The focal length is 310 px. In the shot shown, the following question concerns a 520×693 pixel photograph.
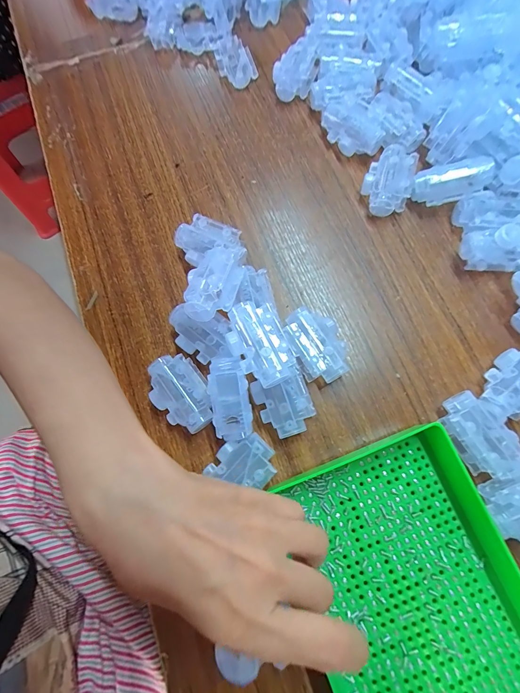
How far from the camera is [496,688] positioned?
0.217 metres

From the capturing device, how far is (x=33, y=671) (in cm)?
29.3

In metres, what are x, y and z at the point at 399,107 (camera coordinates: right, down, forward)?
(0.151, -0.258, 0.337)

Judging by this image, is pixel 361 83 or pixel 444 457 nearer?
pixel 444 457

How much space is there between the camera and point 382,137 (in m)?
0.331

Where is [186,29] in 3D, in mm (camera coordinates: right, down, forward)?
(-91, -392, 387)

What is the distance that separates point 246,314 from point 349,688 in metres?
0.277

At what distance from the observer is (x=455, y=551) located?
24.0cm

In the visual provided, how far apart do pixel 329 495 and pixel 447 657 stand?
131mm

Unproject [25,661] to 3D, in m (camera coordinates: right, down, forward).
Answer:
(-0.215, 0.289, 0.287)

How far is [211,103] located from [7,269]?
294 millimetres

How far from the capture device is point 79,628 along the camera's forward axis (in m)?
0.326

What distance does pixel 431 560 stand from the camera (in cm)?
23.9

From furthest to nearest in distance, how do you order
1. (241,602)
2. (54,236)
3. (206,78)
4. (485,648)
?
(54,236) → (206,78) → (485,648) → (241,602)

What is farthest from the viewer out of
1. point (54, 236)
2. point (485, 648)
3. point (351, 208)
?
point (54, 236)

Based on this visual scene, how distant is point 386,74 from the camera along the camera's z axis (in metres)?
0.347

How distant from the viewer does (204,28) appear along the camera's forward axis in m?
0.390

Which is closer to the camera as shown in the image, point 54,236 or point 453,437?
point 453,437

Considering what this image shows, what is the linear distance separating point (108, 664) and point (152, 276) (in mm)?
414

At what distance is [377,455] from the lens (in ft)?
0.858

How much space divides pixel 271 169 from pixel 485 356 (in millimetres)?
288

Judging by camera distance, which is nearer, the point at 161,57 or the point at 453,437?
the point at 453,437

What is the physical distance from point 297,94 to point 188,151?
14.1 centimetres
